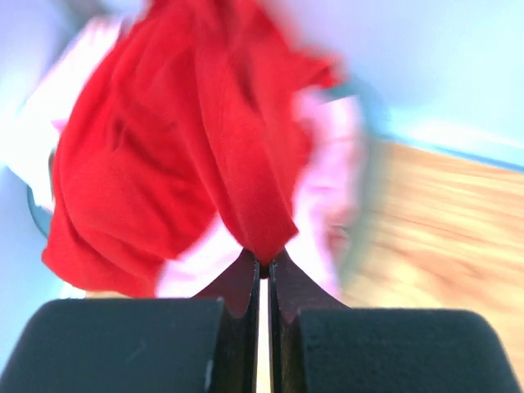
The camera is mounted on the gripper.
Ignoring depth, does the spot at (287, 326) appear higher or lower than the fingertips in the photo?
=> Lower.
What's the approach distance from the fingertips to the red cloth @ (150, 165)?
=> About 10.5 cm.
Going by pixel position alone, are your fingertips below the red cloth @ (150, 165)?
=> Yes.
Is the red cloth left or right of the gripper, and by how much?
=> Left 9.4 cm.
